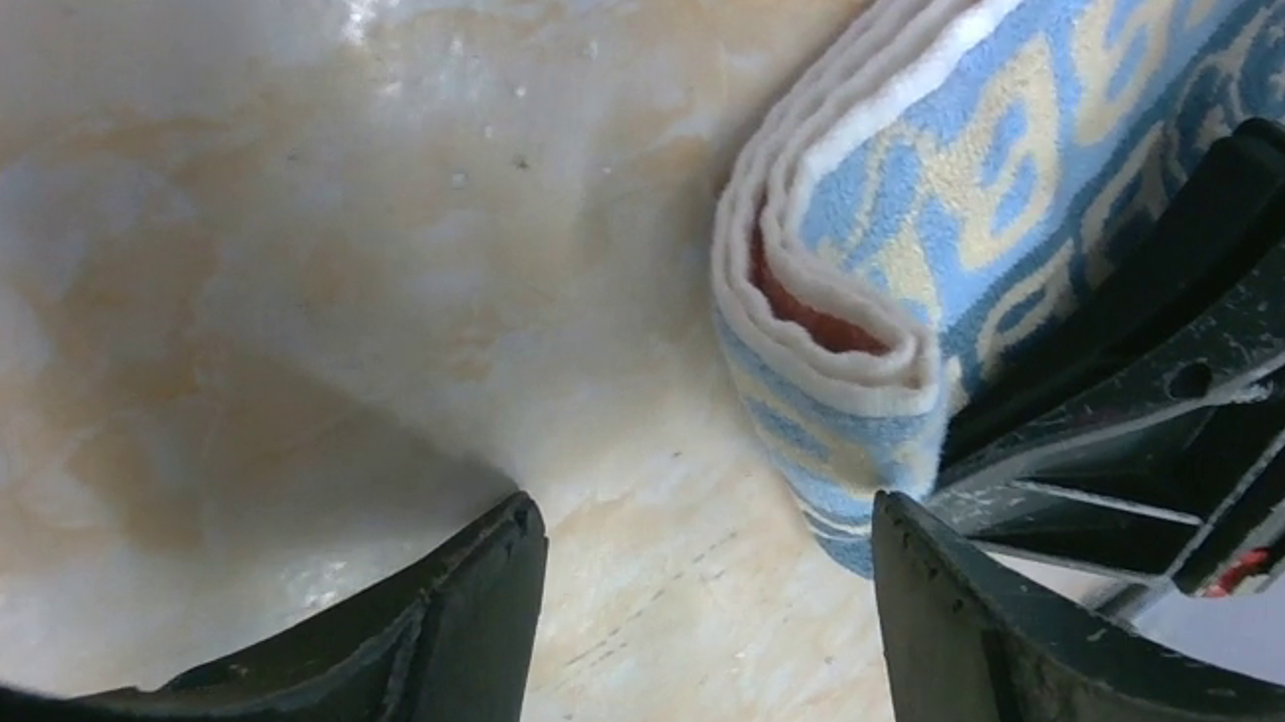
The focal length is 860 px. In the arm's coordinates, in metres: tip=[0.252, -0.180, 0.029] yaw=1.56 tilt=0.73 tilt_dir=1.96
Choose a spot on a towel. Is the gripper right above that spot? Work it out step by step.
Towel: pixel (971, 155)
Going straight down, the gripper lands at: (630, 454)
Gap right in the image ≈ 0.066 m
Gap up in the image ≈ 0.050 m
Image right, in the arm's axes = (cos(yaw), sin(yaw)) = (cos(1.56), sin(1.56)) = (0.011, 1.000)
Image up, in the arm's axes = (-sin(yaw), cos(yaw)) = (-1.000, 0.011)
Move = gap right × image right + gap up × image up = 0.066 × (0.011, 1.000) + 0.050 × (-1.000, 0.011) = (-0.049, 0.067) m
Goal = tip + move = (0.252, -0.180) + (-0.049, 0.067) = (0.203, -0.113) m
Distance to move = √((-0.049)² + 0.067²) = 0.083 m
Lined up (within 0.02 m)? 0.083 ≥ 0.02, so no
